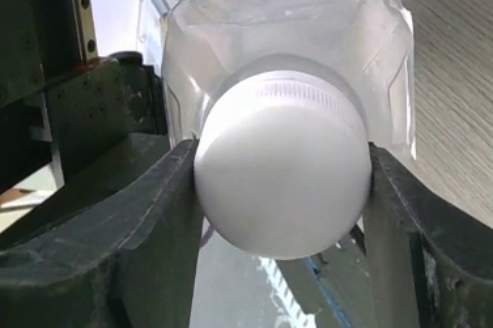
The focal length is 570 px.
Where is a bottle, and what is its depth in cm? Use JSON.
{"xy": [289, 43], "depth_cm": 16.1}
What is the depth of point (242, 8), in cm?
16.9
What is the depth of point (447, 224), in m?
0.09
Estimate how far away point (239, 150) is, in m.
0.13
